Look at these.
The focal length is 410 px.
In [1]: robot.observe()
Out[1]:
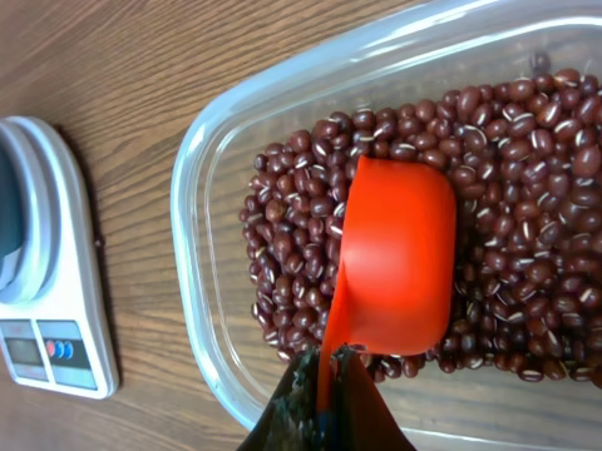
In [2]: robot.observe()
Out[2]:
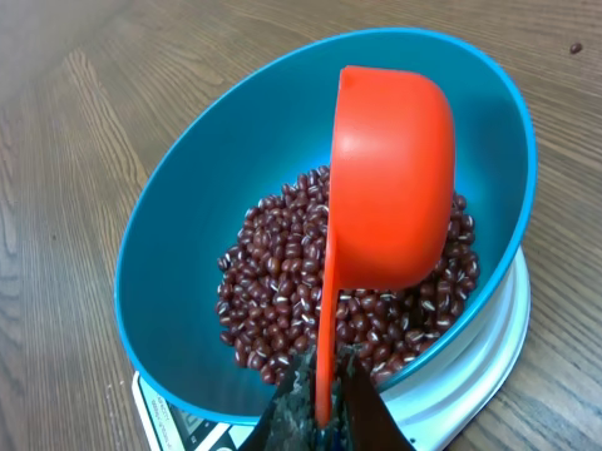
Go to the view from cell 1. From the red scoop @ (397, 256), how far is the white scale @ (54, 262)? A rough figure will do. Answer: 285mm
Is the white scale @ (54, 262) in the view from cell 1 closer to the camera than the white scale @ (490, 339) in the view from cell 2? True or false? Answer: False
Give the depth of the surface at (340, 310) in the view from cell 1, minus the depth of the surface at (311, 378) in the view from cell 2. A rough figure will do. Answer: 24mm
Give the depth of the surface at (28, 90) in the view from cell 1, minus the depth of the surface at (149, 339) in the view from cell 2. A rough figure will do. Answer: 211mm
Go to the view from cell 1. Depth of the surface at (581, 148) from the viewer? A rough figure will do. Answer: 101mm
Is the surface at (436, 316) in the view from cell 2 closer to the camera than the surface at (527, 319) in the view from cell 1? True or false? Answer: False
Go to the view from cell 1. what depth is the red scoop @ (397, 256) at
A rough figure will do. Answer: 106mm
